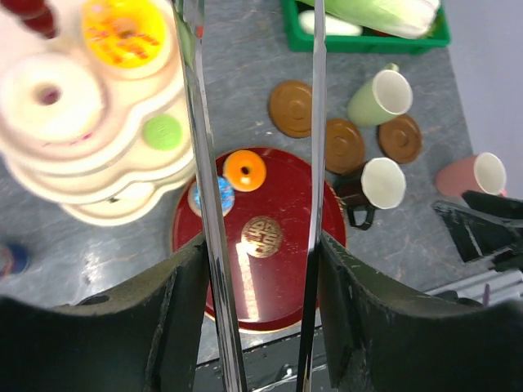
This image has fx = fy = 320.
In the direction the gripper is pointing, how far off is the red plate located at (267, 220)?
245 millimetres
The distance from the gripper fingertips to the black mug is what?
399 millimetres
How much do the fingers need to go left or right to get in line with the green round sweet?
120 millimetres to the left
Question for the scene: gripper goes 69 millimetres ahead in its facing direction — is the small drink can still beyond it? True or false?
true
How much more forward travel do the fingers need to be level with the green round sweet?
224 millimetres
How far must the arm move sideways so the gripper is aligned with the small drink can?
302 millimetres to the left
